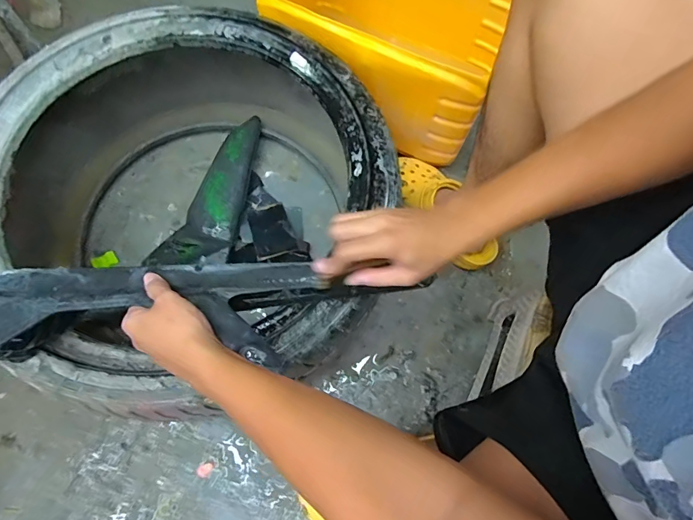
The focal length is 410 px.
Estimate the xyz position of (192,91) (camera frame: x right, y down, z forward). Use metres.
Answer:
(-0.285, -0.308, 0.761)

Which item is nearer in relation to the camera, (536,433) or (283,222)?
(536,433)

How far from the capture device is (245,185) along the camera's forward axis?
74.8 cm

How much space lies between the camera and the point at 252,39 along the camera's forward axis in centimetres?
61.3

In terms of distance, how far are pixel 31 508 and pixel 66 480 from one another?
5.9 cm

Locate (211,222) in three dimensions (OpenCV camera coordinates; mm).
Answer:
(-240, -64, 720)

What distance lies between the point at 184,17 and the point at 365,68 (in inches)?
10.87

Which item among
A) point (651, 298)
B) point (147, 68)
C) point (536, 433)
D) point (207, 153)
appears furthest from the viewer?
point (207, 153)

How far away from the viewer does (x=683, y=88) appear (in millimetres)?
290

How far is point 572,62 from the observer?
39.1 centimetres

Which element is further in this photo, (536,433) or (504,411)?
(504,411)

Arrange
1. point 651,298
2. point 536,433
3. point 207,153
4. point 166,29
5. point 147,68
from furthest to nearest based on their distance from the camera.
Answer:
1. point 207,153
2. point 147,68
3. point 166,29
4. point 536,433
5. point 651,298

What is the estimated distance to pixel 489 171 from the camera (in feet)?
1.83

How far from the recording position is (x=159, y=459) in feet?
1.99

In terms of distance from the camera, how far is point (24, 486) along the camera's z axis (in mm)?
591

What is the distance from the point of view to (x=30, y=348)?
42.6 cm

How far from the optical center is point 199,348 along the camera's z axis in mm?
333

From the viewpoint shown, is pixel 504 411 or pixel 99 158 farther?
pixel 99 158

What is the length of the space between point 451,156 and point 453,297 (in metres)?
0.25

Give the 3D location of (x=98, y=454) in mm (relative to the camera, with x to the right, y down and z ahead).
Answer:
(-383, 301, 603)

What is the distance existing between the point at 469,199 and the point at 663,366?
21.6 cm

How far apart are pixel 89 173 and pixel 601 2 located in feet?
2.53

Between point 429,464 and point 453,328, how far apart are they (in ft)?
1.62
